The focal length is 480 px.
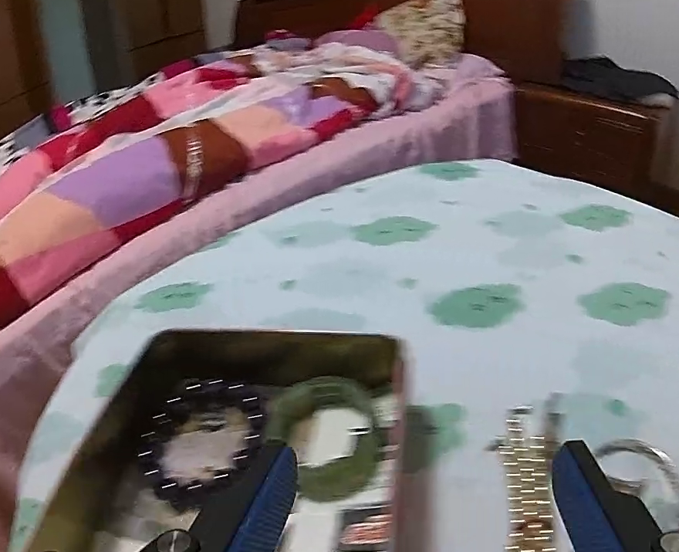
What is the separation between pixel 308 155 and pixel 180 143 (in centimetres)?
30.4

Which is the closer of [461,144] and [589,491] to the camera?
[589,491]

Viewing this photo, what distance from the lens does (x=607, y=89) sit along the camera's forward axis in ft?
4.37

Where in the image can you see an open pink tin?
(387, 485)

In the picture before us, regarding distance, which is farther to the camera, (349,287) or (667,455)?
(349,287)

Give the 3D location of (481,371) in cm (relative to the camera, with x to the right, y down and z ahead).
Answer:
(8.2, 5.5, 26.1)

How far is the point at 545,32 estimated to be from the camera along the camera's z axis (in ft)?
4.73

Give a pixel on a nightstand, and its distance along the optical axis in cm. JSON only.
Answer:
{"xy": [596, 133], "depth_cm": 135.5}

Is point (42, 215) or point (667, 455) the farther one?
point (42, 215)

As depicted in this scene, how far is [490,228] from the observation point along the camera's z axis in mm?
386

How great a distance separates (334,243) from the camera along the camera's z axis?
398 mm

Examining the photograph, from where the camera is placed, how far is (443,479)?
207mm

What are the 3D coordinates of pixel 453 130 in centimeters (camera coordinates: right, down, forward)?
(32.5, -43.8, 134.4)

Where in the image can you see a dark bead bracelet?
[206, 445]

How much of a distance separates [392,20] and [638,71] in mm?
986

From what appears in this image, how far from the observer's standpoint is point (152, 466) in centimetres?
21.9

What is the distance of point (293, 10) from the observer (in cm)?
227.1

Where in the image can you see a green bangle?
[329,449]

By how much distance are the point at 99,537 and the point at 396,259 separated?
282 millimetres

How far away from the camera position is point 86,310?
73.8cm

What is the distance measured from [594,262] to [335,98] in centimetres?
106.5
